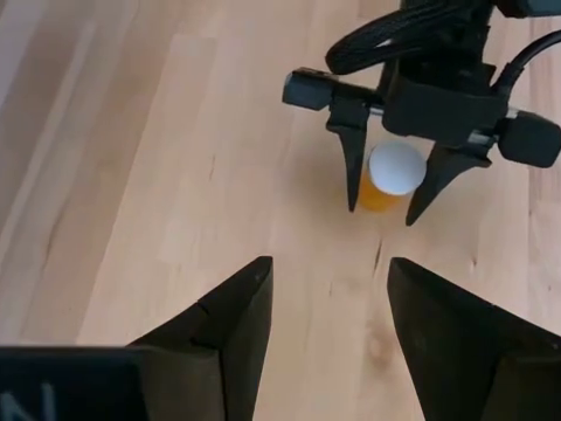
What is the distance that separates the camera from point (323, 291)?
32.6 centimetres

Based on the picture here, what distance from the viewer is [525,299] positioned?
323mm

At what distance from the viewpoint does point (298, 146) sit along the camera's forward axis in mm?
367

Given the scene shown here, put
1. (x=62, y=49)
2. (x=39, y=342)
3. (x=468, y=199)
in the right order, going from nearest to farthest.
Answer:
(x=39, y=342) < (x=468, y=199) < (x=62, y=49)

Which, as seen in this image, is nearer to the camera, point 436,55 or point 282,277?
point 436,55

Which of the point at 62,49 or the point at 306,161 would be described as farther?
the point at 62,49

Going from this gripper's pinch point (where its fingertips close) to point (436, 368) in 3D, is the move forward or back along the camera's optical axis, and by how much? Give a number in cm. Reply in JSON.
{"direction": "back", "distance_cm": 3.1}

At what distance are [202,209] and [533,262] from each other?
0.305 m

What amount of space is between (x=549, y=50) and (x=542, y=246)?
223mm

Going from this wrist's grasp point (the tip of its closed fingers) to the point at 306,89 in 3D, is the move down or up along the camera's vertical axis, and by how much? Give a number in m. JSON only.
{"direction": "up", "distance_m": 0.103}

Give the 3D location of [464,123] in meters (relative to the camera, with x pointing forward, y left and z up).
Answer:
(0.200, -0.099, 0.047)

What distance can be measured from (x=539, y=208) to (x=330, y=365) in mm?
245

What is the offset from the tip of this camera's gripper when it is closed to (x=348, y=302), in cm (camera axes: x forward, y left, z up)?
(21.5, -4.5, -5.9)

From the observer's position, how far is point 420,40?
20.2 cm

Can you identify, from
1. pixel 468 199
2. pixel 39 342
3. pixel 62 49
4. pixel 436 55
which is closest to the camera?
pixel 436 55

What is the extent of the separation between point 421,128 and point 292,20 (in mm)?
269

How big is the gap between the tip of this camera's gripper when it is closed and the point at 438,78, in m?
0.141

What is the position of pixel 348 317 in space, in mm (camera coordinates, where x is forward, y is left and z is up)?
(320, -59, -91)

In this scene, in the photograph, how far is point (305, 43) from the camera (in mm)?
404

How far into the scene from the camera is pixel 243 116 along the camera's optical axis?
0.377 metres

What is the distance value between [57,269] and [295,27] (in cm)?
33.4

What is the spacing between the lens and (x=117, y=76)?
0.391 meters

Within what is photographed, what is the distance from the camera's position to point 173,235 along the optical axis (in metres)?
0.341

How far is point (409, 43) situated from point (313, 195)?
173 millimetres

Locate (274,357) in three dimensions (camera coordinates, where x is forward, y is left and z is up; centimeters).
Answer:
(31.1, 0.5, -12.1)

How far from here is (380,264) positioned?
333mm

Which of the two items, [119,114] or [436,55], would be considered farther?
[119,114]
